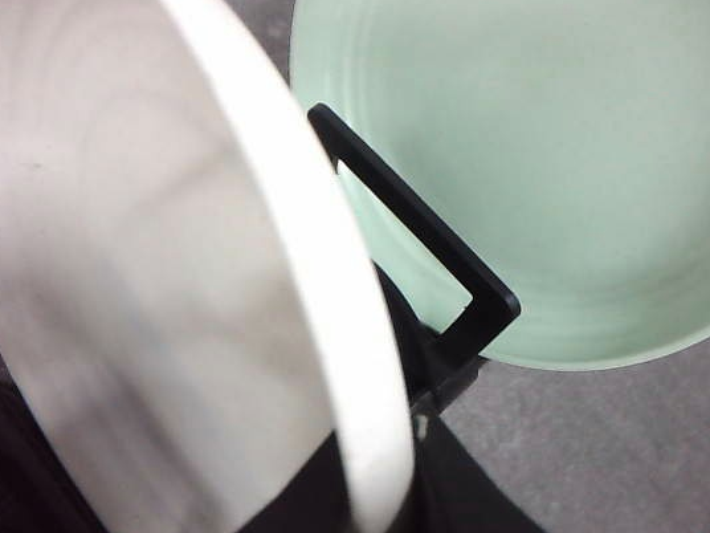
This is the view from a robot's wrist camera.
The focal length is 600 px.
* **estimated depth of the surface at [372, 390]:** 82 millimeters
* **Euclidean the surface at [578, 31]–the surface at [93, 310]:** 189 millimeters
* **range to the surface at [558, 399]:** 268 millimeters
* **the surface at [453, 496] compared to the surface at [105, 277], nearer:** the surface at [453, 496]
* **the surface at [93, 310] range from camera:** 199 millimeters
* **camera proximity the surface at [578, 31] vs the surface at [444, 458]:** the surface at [444, 458]
